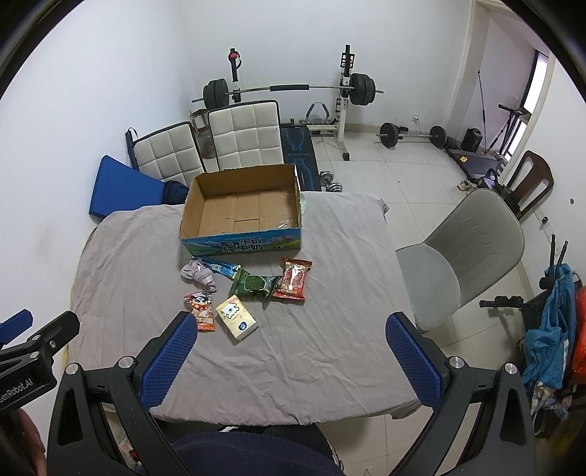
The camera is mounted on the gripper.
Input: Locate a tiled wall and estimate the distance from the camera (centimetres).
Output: I don't see a tiled wall.
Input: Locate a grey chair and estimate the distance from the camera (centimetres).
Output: (465, 256), 81.5 cm
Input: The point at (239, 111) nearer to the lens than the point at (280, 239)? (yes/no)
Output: no
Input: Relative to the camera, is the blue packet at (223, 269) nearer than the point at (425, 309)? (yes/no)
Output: yes
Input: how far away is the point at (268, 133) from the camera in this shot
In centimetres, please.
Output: It's roughly 117.3 cm from the lens.
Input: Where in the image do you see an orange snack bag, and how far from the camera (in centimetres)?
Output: (201, 311), 52.3 cm
